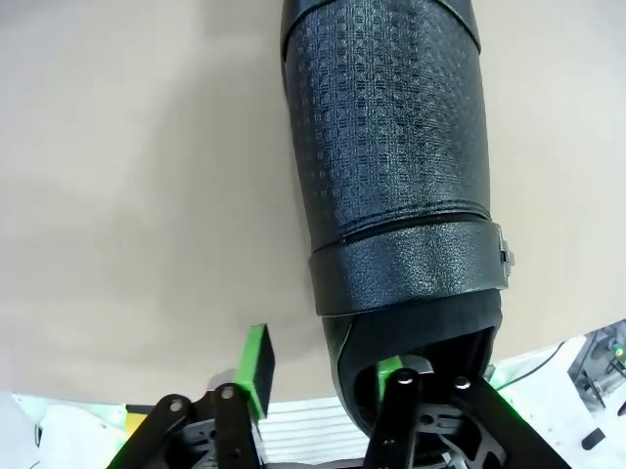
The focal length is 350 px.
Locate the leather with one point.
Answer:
(391, 166)

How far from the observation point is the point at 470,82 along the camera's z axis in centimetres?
11.0

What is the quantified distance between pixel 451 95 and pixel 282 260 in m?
0.121

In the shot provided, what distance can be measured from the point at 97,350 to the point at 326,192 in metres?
0.201

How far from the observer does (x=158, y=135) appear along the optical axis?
146 mm

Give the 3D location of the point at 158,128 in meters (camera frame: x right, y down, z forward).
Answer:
(-0.072, -0.050, 0.144)

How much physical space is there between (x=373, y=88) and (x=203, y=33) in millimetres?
79

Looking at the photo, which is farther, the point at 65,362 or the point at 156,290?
the point at 65,362

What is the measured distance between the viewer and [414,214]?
104 mm

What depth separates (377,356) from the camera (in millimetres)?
107

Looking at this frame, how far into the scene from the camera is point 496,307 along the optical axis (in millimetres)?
108

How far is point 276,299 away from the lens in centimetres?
20.3

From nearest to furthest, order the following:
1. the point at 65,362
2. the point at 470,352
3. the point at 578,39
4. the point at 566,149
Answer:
the point at 470,352 < the point at 578,39 < the point at 566,149 < the point at 65,362

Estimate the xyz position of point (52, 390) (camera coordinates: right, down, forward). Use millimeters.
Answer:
(-226, 128, 223)

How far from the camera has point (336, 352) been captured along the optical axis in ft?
0.378

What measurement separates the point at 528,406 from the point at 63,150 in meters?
0.681

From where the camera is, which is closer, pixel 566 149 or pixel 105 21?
pixel 105 21

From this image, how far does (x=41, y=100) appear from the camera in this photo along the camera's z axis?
0.405 ft
